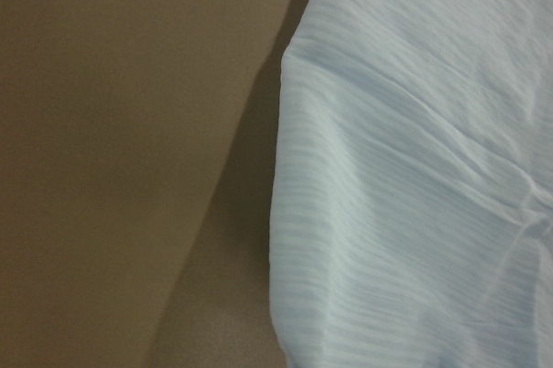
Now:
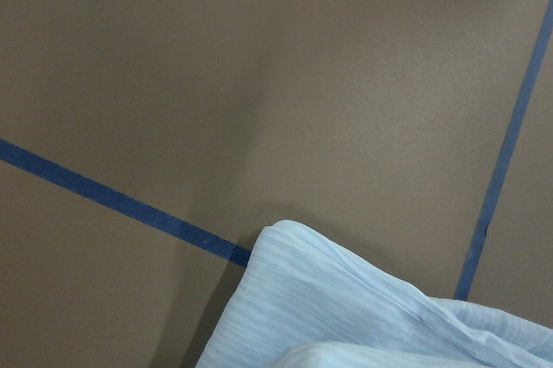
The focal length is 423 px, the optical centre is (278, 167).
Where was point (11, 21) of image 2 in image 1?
out of view
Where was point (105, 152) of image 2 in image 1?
out of view
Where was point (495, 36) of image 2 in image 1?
out of view
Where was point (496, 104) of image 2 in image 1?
out of view
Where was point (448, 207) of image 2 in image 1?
out of view
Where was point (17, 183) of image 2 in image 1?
out of view
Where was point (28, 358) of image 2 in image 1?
out of view
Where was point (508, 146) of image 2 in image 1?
out of view
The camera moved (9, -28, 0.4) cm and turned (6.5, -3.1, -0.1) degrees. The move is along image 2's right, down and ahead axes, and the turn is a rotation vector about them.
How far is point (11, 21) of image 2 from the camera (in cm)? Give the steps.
Match in image 1: out of view, so can't triangulate
Depth ≈ 22.9 cm
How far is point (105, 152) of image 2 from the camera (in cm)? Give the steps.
Match in image 1: out of view, so can't triangulate
Depth ≈ 23.1 cm
